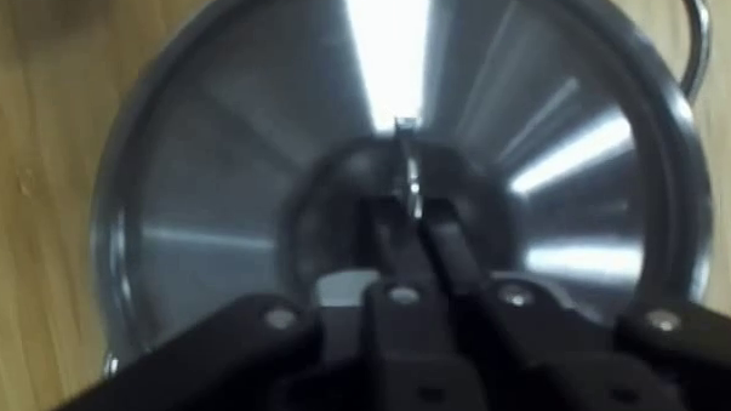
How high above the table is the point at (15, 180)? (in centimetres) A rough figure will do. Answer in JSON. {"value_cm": 0}
